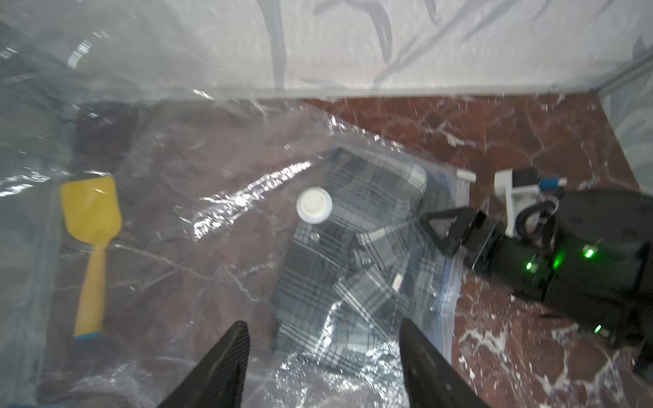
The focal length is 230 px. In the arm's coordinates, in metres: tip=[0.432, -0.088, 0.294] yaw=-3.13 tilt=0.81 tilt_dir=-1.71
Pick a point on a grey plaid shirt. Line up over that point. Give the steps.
Grey plaid shirt: pixel (361, 278)
Where the gripper would land: (298, 298)
Error right in the picture ≈ 0.101 m
Error up in the picture ≈ 0.028 m
Picture right, in the arm's axes = (cos(yaw), sin(yaw)) = (cos(-3.13), sin(-3.13)) = (-1.000, -0.012)
Picture up, in the arm's axes = (-sin(yaw), cos(yaw)) = (0.012, -1.000)
Move = error right · picture right + error up · picture up = 0.101 · (-1.000, -0.012) + 0.028 · (0.012, -1.000) = (-0.101, -0.029) m
Target = tip + move = (0.432, -0.088) + (-0.101, -0.029) = (0.331, -0.117) m
Distance to move = √((-0.101)² + (-0.029)²) = 0.105 m
Lined up before the move (within 0.02 m)? 0.105 ≥ 0.02, so no
